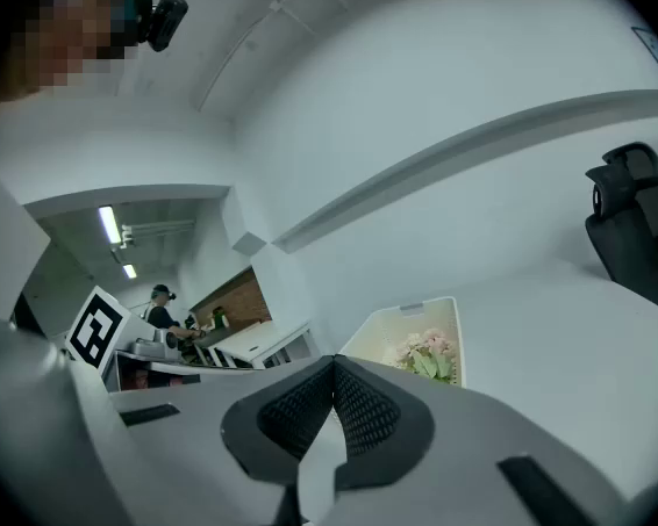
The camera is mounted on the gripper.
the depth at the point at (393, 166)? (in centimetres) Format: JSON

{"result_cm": 88}

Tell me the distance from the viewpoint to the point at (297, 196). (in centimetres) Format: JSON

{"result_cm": 128}

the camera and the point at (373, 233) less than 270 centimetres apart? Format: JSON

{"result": true}

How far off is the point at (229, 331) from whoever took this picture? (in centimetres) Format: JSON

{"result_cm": 207}

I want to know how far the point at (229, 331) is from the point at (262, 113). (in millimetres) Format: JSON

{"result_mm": 2530}

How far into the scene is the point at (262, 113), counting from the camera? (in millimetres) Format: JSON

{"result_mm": 1326}

